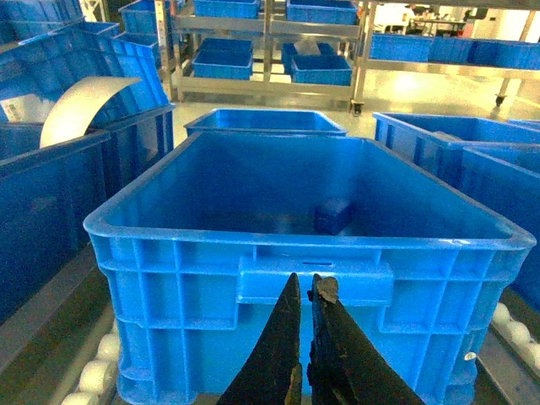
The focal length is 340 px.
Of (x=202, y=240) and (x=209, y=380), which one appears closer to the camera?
(x=202, y=240)

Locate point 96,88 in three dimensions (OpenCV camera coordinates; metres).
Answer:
(-0.298, -0.202, 0.558)

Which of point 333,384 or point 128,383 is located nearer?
point 333,384

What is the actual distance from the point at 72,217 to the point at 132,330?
299 millimetres

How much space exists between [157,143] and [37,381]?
2.233ft

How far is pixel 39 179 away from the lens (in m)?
0.41

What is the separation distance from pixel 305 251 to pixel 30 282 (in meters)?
0.37

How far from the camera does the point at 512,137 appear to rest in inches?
35.47

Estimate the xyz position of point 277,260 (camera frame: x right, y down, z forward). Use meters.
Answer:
(0.000, 0.033, 0.228)

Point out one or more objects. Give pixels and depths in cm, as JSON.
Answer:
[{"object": "curved white sheet", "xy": [81, 105], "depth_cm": 53.6}]

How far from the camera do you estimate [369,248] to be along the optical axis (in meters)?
0.22

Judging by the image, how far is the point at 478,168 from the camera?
547mm

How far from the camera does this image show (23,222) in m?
0.39

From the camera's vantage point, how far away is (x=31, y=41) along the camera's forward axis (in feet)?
1.85

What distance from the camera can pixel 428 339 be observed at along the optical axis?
260mm

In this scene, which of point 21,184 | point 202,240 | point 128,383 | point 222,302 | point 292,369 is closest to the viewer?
point 292,369

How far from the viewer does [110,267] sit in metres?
0.23

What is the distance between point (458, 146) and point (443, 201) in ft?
1.01
